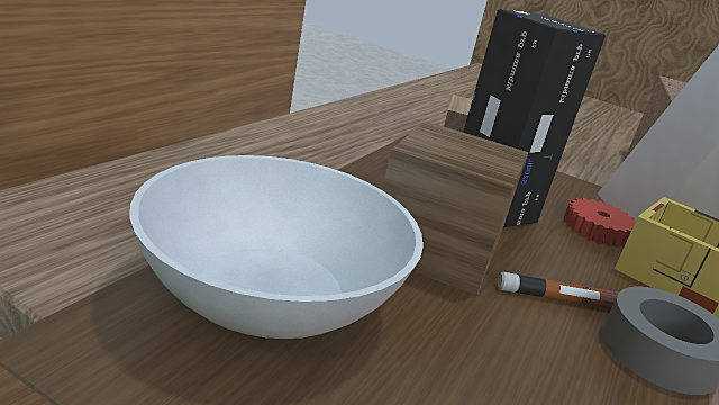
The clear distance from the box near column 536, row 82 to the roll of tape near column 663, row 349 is 89 mm.
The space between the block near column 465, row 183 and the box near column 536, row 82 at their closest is 18 mm.
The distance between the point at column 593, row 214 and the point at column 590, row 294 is 101 mm.
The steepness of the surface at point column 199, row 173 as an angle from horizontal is 73°.
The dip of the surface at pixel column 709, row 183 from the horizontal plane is 90°.
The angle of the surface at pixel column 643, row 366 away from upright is 0°.
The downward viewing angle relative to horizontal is 26°.
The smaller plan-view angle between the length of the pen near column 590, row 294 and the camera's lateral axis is 1°.
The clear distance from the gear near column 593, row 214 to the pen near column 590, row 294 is 69 mm.
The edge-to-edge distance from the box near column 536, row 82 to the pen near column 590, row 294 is 60 mm.
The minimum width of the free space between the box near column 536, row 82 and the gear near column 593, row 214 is 22 mm.
